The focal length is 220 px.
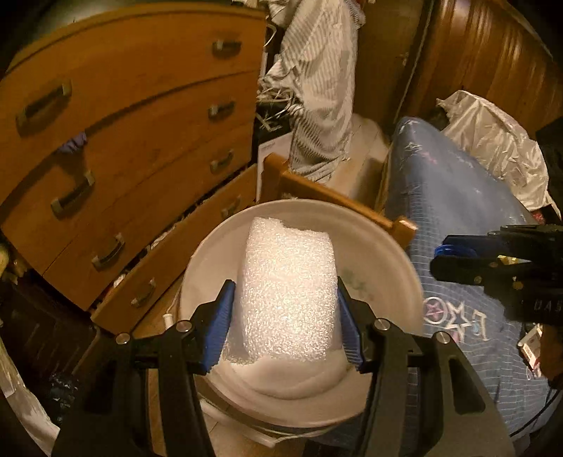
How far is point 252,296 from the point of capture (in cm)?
10.5

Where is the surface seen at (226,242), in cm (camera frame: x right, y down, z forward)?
(-5.9, 1.0, 21.6)

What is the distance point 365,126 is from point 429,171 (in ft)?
5.885

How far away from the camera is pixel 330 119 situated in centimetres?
105.2

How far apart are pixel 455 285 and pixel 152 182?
615mm

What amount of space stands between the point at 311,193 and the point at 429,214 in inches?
9.44

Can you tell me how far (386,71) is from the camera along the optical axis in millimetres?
1619

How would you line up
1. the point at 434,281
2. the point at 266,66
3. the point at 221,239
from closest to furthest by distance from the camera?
the point at 221,239 → the point at 434,281 → the point at 266,66

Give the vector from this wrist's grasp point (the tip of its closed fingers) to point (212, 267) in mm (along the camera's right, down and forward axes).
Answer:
(-70, -1, 75)

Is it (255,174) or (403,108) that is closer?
(255,174)

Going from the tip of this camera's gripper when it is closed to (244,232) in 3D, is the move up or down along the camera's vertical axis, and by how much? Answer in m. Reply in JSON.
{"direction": "up", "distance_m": 0.035}

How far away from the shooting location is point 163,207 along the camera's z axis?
487 mm

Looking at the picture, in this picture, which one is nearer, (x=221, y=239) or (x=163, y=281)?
(x=221, y=239)

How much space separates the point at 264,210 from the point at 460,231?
1.304ft

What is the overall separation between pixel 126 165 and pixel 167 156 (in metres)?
0.113

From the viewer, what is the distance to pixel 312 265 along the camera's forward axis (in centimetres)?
11.8

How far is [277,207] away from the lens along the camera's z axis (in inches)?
9.69

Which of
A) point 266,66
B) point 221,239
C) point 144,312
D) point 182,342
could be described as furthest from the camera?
point 266,66

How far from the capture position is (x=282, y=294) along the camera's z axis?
10.7 centimetres

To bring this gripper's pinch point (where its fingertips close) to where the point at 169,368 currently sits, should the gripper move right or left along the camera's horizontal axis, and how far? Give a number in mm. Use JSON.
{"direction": "left", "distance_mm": 36}

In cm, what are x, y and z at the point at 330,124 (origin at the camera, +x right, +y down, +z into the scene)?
(25.4, -59.0, 105.4)

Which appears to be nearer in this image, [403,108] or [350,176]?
[350,176]

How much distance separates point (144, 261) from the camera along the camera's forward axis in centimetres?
47.8

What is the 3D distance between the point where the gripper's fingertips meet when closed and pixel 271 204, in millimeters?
130

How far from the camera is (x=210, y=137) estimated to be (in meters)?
0.520

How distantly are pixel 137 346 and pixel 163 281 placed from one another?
2.034 ft

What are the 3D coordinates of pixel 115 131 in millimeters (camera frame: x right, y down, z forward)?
(-297, -180, 264)
